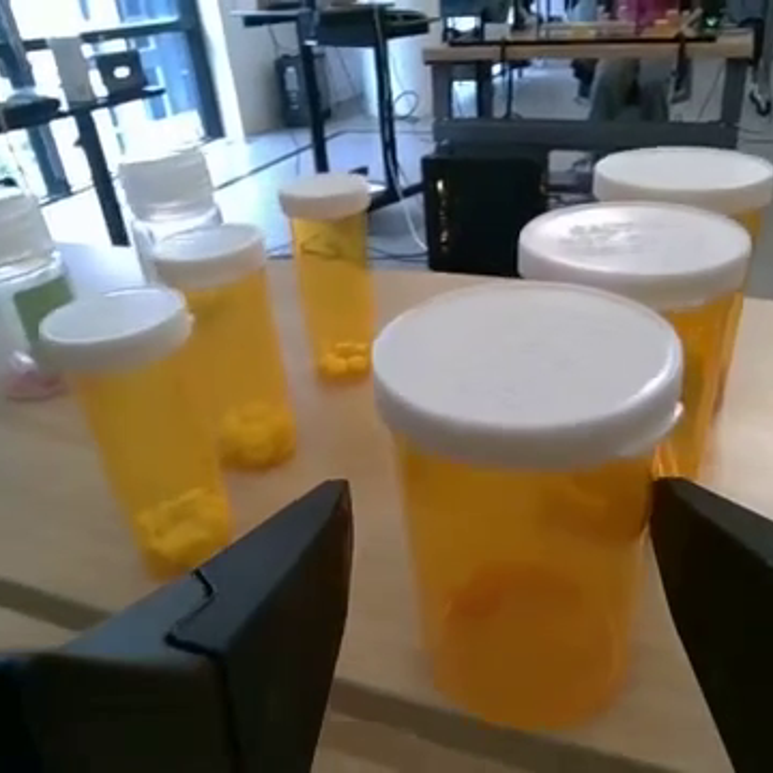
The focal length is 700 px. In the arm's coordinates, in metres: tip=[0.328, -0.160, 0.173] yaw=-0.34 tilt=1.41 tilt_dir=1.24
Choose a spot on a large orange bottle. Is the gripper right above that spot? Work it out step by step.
Large orange bottle: at (524, 499)
Going straight down, the gripper lands at: (514, 505)
Error right in the picture ≈ 0.001 m
Error up in the picture ≈ -0.014 m
Picture right, in the arm's axes = (cos(yaw), sin(yaw)) = (cos(-0.34), sin(-0.34)) = (0.943, -0.333)
Picture up, in the arm's axes = (-sin(yaw), cos(yaw)) = (0.333, 0.943)
Move = error right × picture right + error up × picture up = 0.001 × (0.943, -0.333) + (-0.014) × (0.333, 0.943) = (-0.004, -0.014) m
Target = tip + move = (0.328, -0.160) + (-0.004, -0.014) = (0.324, -0.174) m
Length of the move = √((-0.004)² + (-0.014)²) = 0.015 m
Lined up (within 0.02 m)? 0.015 < 0.02, so yes
